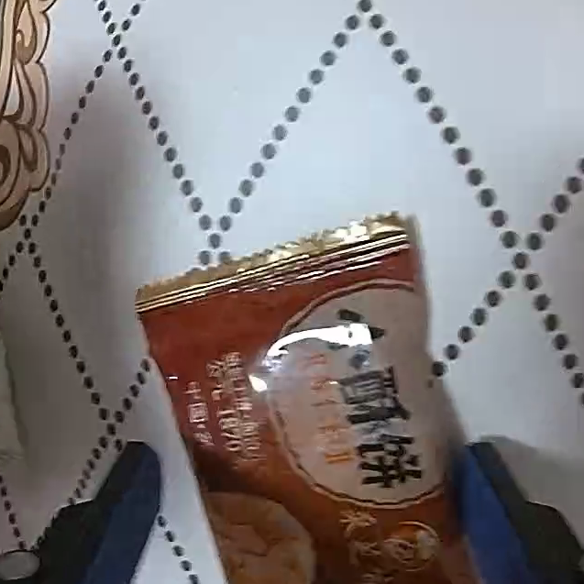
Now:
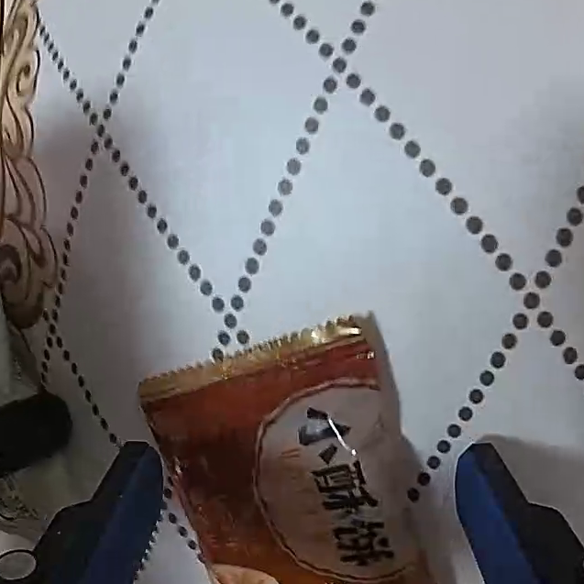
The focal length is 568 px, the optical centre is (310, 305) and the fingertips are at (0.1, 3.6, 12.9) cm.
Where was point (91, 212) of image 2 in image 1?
[91, 119]
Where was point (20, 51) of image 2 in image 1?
out of view
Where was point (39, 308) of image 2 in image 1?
[18, 212]
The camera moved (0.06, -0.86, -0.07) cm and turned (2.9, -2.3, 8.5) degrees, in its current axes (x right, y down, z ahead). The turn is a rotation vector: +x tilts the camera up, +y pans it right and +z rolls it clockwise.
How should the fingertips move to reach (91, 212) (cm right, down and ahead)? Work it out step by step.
In image 1: (91, 119)
Lens distortion: too large to triangulate
Depth by eye ≈ 13.6 cm
Right of the camera ≈ -5.6 cm
Down from the camera ≈ -2.4 cm
Offset = (right, down, depth) - fingertips = (-5.6, -2.4, 13.6) - (0.1, 3.6, 12.9) = (-5.7, -6.0, 0.7) cm
Between the fingers? no
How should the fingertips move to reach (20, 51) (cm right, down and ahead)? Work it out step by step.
In image 1: out of view, so can't triangulate
Depth by eye ≈ 14.5 cm
Right of the camera ≈ -8.9 cm
Down from the camera ≈ -7.8 cm
Offset = (right, down, depth) - fingertips = (-8.9, -7.8, 14.5) - (0.1, 3.6, 12.9) = (-9.0, -11.4, 1.6) cm
Between the fingers? no
